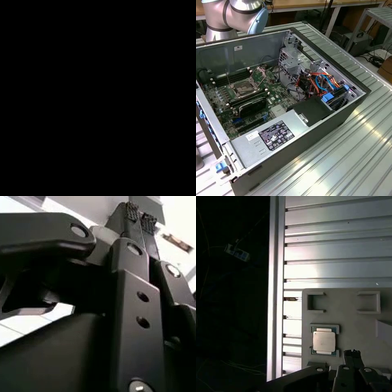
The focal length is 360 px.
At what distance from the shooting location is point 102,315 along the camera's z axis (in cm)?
10.1

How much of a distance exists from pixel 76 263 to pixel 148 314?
32 mm

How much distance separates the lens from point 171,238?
349mm

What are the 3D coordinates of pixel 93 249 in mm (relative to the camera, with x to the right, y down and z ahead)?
(-2, -15, 121)

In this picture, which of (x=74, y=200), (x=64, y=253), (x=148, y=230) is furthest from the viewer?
(x=74, y=200)

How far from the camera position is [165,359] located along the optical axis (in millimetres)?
97

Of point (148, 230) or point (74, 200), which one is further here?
point (74, 200)

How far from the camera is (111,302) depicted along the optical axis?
0.100m

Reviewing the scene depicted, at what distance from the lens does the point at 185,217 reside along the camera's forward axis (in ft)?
1.091

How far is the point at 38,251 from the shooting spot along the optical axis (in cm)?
10.4

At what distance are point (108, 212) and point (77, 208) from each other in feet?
0.091

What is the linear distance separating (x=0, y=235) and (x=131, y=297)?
0.129ft

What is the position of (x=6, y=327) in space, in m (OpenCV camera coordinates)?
(-0.111, 0.041, 0.434)

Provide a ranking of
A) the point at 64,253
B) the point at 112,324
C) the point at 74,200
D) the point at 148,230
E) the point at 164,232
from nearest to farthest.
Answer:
the point at 112,324
the point at 64,253
the point at 148,230
the point at 74,200
the point at 164,232

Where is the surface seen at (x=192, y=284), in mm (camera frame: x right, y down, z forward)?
(100, -10, 377)

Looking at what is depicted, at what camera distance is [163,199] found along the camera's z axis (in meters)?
0.319

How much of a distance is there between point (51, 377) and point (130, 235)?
0.090 m

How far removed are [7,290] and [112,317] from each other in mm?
36

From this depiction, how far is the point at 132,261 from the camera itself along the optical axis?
120 millimetres

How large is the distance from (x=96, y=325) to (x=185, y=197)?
25.6 cm

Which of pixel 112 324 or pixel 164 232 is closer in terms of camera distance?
pixel 112 324

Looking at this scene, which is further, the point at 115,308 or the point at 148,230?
the point at 148,230

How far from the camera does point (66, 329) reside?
3.42 inches
